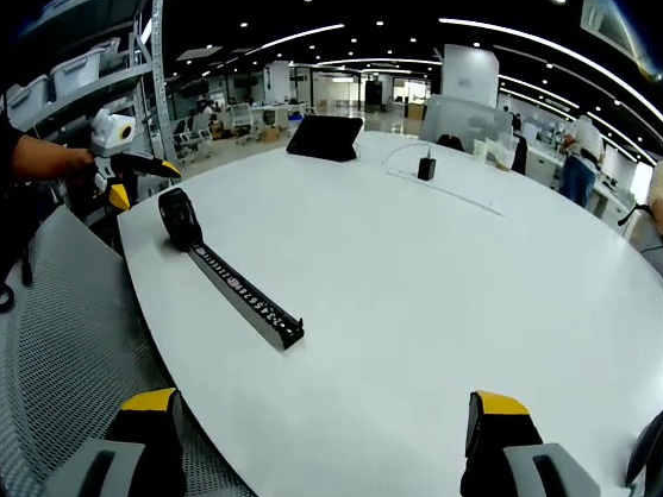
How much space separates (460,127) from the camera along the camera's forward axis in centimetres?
100.8

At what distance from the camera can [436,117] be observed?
3.549ft

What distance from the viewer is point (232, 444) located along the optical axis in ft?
0.432

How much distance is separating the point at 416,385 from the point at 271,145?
4.122m

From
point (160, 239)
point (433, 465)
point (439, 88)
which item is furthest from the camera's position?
point (439, 88)

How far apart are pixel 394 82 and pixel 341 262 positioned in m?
6.242

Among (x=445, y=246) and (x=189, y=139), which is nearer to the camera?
(x=445, y=246)

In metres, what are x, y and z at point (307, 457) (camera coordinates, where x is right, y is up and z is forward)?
(-0.016, -0.144, 0.130)

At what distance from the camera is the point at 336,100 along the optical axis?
5.240 meters

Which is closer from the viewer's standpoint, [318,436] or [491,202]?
[318,436]

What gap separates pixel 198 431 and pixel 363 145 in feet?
2.681

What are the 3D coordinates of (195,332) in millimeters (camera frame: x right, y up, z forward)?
(-135, -81, 214)

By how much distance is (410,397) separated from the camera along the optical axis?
0.167 m

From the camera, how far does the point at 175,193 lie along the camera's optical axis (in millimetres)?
328

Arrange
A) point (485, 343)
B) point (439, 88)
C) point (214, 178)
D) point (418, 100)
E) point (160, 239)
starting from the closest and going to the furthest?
point (485, 343) → point (160, 239) → point (214, 178) → point (439, 88) → point (418, 100)

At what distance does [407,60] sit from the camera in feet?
13.822

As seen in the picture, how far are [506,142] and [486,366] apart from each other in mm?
937

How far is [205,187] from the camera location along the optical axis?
0.520 m

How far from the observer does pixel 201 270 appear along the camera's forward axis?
0.289m

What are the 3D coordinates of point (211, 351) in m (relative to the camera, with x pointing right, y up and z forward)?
(-0.110, -0.093, 0.198)

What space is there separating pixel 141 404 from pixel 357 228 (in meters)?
0.328

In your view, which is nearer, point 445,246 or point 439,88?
point 445,246

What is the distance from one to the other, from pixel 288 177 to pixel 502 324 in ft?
1.563
